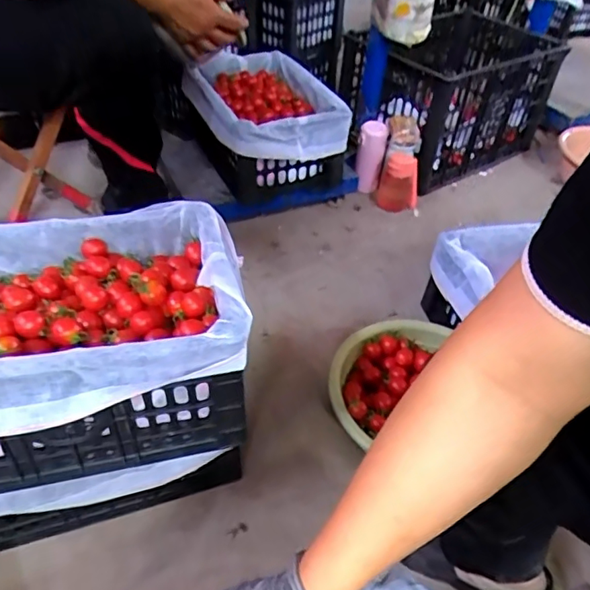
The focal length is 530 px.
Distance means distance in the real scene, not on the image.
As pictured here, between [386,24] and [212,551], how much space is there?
3.360 feet

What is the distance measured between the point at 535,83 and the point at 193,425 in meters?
1.332

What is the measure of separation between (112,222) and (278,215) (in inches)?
23.89

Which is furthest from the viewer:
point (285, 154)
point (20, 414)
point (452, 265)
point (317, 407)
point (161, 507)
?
point (285, 154)

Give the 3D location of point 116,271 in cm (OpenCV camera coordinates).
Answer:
(-20.3, -2.6, 60.5)

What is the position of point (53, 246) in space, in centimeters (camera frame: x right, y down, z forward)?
(-28.2, -5.7, 62.1)

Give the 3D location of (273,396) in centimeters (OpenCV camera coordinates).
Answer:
(-3.3, 15.9, 83.0)

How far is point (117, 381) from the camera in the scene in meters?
0.487

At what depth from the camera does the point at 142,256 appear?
0.652m

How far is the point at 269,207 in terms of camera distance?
1.172 meters

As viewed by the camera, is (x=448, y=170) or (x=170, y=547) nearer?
(x=170, y=547)

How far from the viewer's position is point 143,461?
0.572 meters

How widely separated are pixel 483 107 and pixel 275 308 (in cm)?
77.5

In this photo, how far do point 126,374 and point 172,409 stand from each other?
8.1cm

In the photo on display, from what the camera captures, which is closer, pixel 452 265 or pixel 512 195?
pixel 452 265

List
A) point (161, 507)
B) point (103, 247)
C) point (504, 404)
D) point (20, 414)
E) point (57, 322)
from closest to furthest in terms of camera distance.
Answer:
1. point (504, 404)
2. point (20, 414)
3. point (57, 322)
4. point (103, 247)
5. point (161, 507)

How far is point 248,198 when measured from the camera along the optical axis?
1.123m

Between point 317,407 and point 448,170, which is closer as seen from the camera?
point 317,407

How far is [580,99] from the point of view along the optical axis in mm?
1575

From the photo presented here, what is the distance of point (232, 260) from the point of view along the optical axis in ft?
1.973

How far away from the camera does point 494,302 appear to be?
0.321 metres

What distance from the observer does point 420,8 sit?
1.062 metres

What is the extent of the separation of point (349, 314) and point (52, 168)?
80.8 cm
